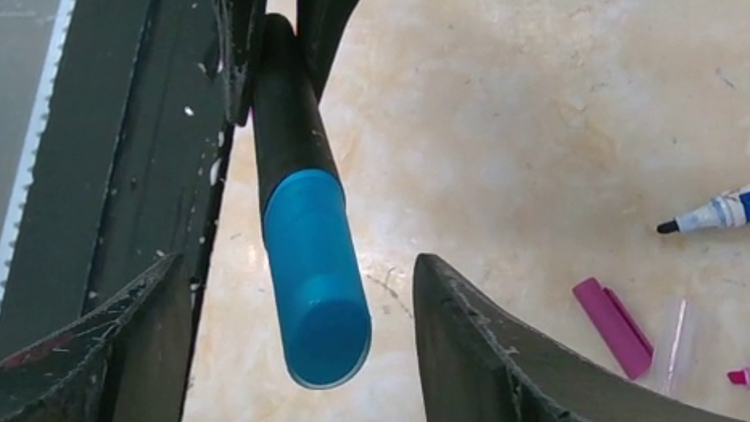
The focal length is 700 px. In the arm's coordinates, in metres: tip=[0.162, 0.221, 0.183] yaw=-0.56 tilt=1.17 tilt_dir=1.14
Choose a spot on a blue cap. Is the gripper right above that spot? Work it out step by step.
Blue cap: at (308, 242)
Where the gripper would land: (302, 271)
Offset right in the image: about 0.009 m
Offset up in the image: about 0.001 m
Image right, in the arm's axes = (cos(yaw), sin(yaw)) = (cos(-0.56), sin(-0.56)) = (0.847, -0.531)
Image up, in the arm's axes = (-sin(yaw), cos(yaw)) = (0.531, 0.847)
Move = offset right * image right + offset up * image up = 0.009 * (0.847, -0.531) + 0.001 * (0.531, 0.847) = (0.008, -0.004) m
Goal = tip + move = (0.162, 0.221) + (0.008, -0.004) = (0.170, 0.217) m
Length of the move = sqrt(0.008^2 + (-0.004)^2) = 0.009 m
Lined up (within 0.02 m)? 0.009 < 0.02, so yes
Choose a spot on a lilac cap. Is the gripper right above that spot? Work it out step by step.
Lilac cap: at (597, 298)
Where the gripper would land: (302, 271)
Offset right in the image: about 0.072 m
Offset up in the image: about 0.010 m (as if seen from straight overhead; perspective puts the point's pixel below the landing spot)
Image right, in the arm's axes = (cos(yaw), sin(yaw)) = (cos(-0.56), sin(-0.56)) = (0.847, -0.531)
Image up, in the arm's axes = (-sin(yaw), cos(yaw)) = (0.531, 0.847)
Move = offset right * image right + offset up * image up = 0.072 * (0.847, -0.531) + 0.010 * (0.531, 0.847) = (0.066, -0.030) m
Goal = tip + move = (0.162, 0.221) + (0.066, -0.030) = (0.228, 0.191) m
Length of the move = sqrt(0.066^2 + (-0.030)^2) = 0.072 m
Lined up (within 0.02 m)? 0.072 >= 0.02, so no
